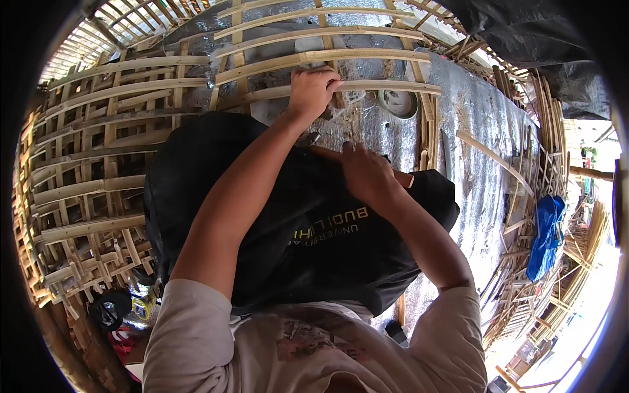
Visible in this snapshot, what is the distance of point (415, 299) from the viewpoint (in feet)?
2.072

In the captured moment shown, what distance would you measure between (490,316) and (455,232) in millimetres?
1010

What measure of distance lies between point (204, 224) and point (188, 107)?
1.234 ft

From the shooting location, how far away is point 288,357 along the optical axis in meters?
0.185

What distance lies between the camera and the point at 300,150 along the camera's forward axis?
1.506 ft

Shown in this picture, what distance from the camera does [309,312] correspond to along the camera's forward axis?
1.034ft

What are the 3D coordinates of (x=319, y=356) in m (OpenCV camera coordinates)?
(-0.001, 0.176, 0.181)

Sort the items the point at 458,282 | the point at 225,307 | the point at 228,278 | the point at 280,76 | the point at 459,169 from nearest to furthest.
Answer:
the point at 225,307 < the point at 228,278 < the point at 458,282 < the point at 280,76 < the point at 459,169

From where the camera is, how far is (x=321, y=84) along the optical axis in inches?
12.05

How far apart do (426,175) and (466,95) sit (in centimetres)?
52.0

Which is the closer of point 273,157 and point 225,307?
point 225,307

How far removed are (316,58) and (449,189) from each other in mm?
426

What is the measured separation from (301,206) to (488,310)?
4.606ft

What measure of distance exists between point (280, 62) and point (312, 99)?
0.151m

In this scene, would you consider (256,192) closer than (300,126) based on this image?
Yes

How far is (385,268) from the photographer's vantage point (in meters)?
0.377

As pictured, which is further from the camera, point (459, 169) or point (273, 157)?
point (459, 169)

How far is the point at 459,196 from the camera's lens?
622 mm

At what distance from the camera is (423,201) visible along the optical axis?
0.405m

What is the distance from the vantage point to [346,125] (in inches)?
19.58

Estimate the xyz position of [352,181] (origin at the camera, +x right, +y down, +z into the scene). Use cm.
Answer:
(5.3, -3.4, 32.4)

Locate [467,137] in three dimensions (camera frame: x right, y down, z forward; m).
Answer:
(0.437, -0.193, 0.456)

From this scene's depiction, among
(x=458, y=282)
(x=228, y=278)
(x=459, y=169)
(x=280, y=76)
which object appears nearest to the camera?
(x=228, y=278)
